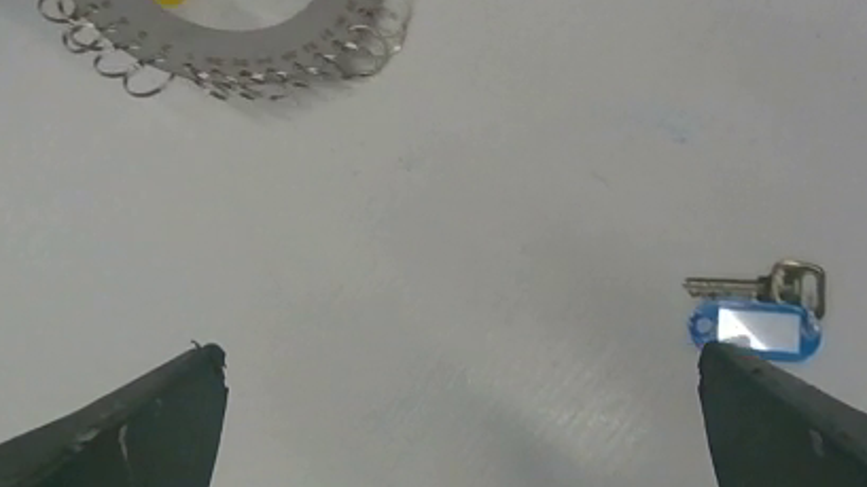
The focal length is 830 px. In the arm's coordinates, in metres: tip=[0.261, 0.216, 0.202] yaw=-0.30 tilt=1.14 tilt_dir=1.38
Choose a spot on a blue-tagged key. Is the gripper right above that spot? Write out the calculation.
Blue-tagged key: pixel (774, 331)
Going straight down, the gripper lands at: (574, 428)
Gap right in the image ≈ 0.078 m
Gap up in the image ≈ 0.036 m
Image right, in the arm's axes = (cos(yaw), sin(yaw)) = (cos(-0.30), sin(-0.30)) = (0.955, -0.296)
Image up, in the arm's axes = (-sin(yaw), cos(yaw)) = (0.296, 0.955)
Move = gap right · image right + gap up · image up = 0.078 · (0.955, -0.296) + 0.036 · (0.296, 0.955) = (0.085, 0.011) m
Target = tip + move = (0.261, 0.216) + (0.085, 0.011) = (0.346, 0.227) m
Length of the move = √(0.085² + 0.011²) = 0.086 m
Lined up (within 0.02 m)? 0.086 ≥ 0.02, so no
